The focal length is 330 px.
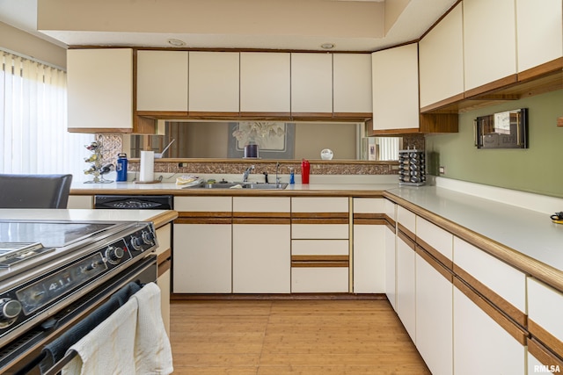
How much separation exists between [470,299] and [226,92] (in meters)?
2.39

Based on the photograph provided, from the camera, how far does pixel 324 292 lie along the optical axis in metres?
2.58

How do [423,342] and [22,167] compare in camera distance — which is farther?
[22,167]

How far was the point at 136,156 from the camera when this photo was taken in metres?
3.18

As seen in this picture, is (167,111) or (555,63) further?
(167,111)

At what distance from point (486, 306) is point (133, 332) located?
3.61ft

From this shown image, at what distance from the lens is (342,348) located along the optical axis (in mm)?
1943

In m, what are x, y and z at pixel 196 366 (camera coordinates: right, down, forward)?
(-0.46, 0.98, 1.77)

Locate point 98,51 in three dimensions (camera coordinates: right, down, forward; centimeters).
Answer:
(-158, -118, 280)

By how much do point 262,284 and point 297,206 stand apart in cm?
68

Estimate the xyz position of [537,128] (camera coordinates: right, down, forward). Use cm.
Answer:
(128, -29, 162)

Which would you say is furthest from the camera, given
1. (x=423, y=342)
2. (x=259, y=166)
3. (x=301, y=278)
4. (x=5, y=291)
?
(x=259, y=166)

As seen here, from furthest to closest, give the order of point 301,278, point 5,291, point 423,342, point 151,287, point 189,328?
point 301,278, point 189,328, point 423,342, point 151,287, point 5,291

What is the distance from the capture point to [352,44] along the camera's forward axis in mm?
2699

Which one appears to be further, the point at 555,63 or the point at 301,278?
the point at 301,278

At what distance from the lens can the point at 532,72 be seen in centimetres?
130

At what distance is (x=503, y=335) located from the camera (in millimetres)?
961

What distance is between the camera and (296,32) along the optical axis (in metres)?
2.56

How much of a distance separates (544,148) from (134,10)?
286cm

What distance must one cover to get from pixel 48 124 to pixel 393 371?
3643 millimetres

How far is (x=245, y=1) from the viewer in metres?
2.53

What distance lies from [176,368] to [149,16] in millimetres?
2481

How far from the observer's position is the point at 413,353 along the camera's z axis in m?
1.88
